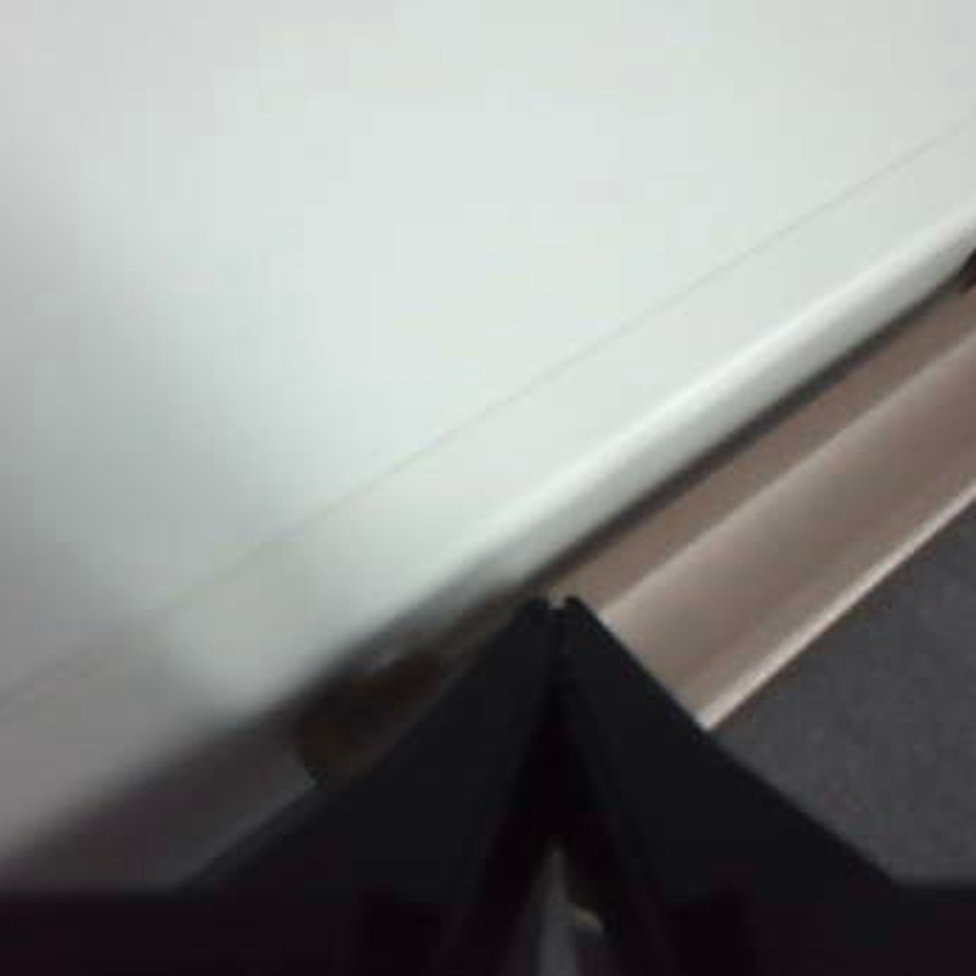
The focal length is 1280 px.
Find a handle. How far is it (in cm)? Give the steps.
Location: (898, 449)
Edges: (812, 401), (928, 540)
Apparent size = √((928 − 812)² + (540 − 401)²) = 181 px
Physical size ≈ 2.3 cm
Depth = focal length × physical size / apparent size = 1280 × 2.3 / 181 = 16.3 cm
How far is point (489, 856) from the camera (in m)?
0.09
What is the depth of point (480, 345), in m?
0.15
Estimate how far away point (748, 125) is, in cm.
18.0
